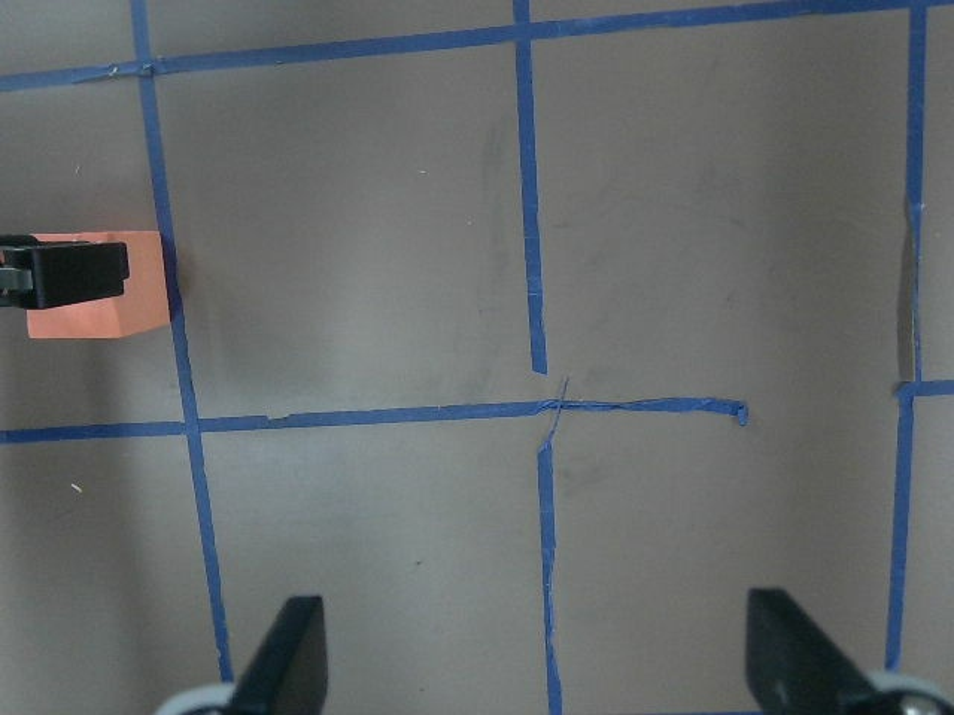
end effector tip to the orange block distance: 0.363 m
